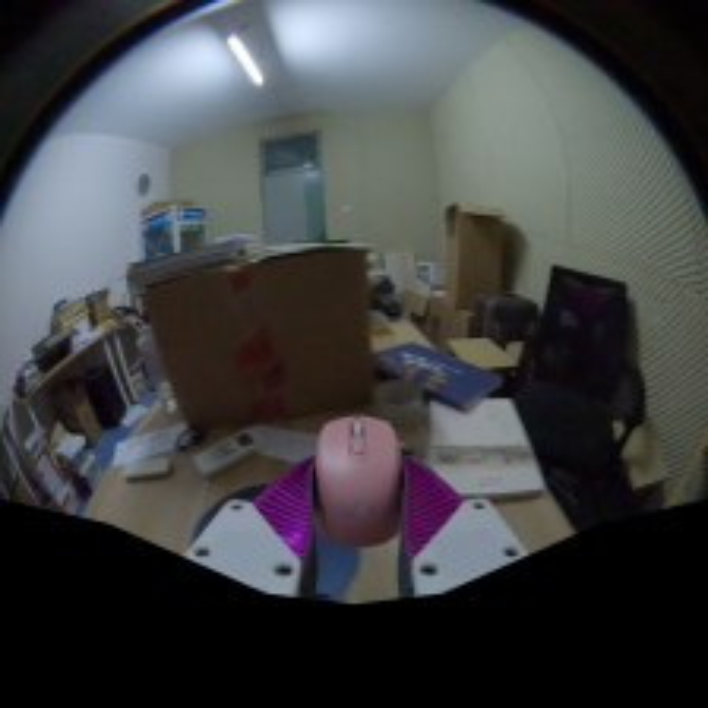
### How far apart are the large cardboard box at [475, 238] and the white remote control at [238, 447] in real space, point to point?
Somewhere around 198.8 centimetres.

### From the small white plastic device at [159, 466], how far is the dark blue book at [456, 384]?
I get 62.1 centimetres.

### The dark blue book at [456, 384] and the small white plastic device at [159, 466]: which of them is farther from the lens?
the dark blue book

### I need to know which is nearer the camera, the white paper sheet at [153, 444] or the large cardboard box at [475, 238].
the white paper sheet

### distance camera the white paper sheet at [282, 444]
It's 46.8 centimetres away.

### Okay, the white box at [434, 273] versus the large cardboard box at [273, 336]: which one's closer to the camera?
The large cardboard box is nearer the lens.

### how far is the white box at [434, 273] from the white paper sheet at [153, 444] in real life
It comes to 320.5 centimetres.

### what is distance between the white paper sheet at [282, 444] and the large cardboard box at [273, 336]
Straight line: 19.2 centimetres.

